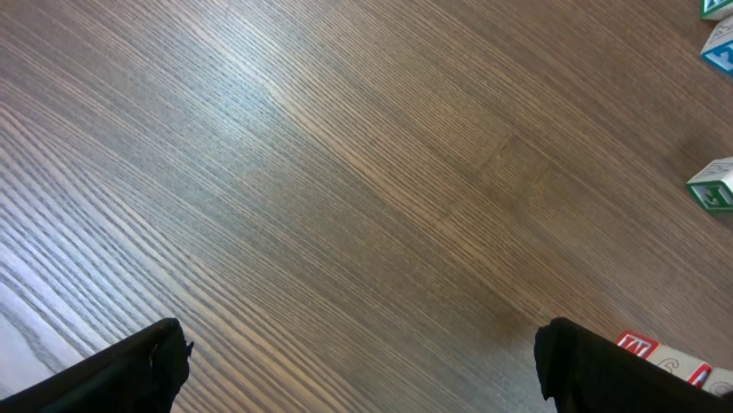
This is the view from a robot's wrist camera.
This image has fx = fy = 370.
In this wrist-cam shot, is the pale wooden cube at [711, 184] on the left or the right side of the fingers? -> right
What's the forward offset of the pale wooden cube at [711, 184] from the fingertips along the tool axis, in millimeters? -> 181
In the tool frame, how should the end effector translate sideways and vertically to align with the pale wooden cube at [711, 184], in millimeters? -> right by 253, then down by 32
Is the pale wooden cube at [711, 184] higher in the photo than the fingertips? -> yes
